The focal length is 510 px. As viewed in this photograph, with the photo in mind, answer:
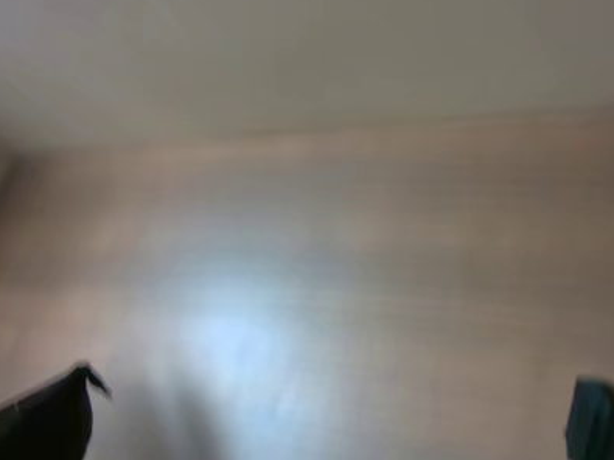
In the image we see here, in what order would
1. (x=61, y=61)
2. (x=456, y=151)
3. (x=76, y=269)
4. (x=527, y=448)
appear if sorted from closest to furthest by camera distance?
(x=527, y=448) → (x=456, y=151) → (x=61, y=61) → (x=76, y=269)

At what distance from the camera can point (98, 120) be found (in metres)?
0.864

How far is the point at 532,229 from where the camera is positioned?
53.9 cm

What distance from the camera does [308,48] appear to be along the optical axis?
1.958 feet

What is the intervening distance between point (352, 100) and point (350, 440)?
1.358 feet

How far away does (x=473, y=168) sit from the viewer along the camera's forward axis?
1.977ft

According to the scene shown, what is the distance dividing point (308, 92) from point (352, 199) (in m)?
0.155

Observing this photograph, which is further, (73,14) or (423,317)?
(73,14)

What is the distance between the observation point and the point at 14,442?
0.246 feet

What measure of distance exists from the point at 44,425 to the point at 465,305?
501 millimetres

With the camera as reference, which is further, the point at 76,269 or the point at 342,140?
the point at 76,269

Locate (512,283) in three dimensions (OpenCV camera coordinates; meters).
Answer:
(0.218, 0.057, 0.523)

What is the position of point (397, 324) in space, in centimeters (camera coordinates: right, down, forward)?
(10.1, 10.4, 55.7)

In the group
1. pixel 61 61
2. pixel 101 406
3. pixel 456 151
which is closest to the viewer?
pixel 456 151

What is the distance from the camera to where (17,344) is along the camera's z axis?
0.793 meters

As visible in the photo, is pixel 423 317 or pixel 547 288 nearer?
pixel 547 288

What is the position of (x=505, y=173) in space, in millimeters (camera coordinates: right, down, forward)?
(236, -67, 581)

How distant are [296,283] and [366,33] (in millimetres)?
307

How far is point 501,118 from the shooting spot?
0.617m

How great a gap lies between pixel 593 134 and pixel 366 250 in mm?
296

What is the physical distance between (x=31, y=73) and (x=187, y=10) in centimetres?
34.3

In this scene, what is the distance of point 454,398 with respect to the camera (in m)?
0.497

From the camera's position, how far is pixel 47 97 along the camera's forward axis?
0.835 metres
